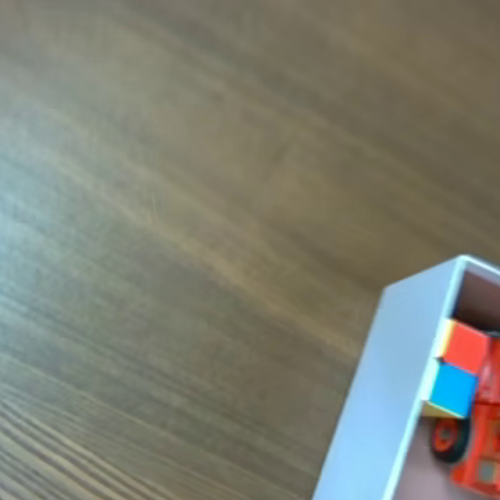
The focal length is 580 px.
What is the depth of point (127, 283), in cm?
33.8
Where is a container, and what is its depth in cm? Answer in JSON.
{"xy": [363, 461], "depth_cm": 30.2}
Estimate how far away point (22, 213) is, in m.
0.330
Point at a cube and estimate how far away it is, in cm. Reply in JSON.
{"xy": [461, 381], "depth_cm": 32.8}
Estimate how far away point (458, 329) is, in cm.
33.1
